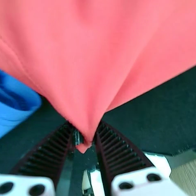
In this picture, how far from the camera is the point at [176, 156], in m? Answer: 0.217
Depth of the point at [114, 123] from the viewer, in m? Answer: 0.172
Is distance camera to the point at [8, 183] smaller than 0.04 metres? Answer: no
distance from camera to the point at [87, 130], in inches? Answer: 4.8
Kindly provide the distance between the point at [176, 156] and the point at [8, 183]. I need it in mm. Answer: 196
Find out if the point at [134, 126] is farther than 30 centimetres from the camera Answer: no
